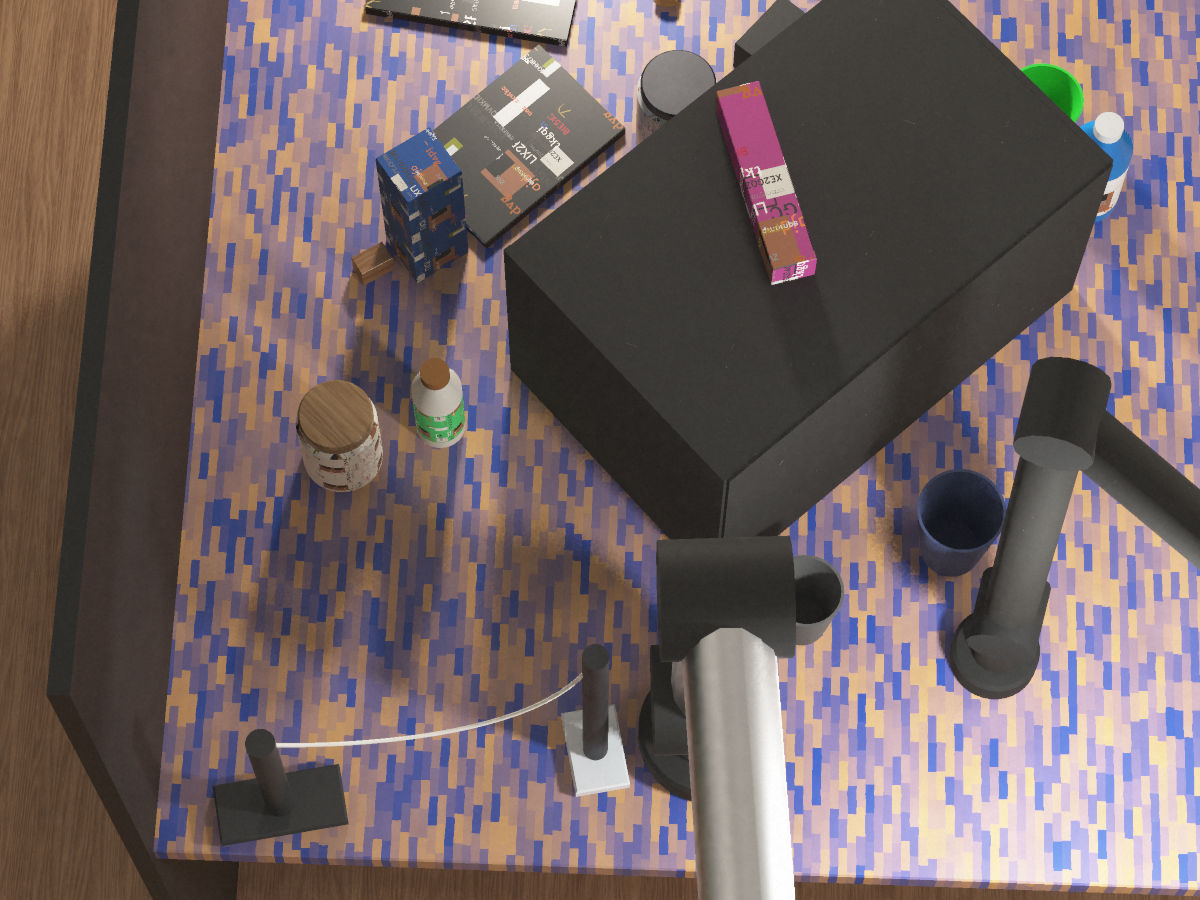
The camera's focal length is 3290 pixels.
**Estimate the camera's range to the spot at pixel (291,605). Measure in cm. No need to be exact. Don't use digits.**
three hundred thirty-seven centimetres

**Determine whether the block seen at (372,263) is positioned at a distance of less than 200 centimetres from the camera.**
nope

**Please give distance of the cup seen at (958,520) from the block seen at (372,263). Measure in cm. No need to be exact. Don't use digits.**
sixty-seven centimetres

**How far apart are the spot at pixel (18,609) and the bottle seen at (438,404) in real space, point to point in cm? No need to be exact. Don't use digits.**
one hundred one centimetres

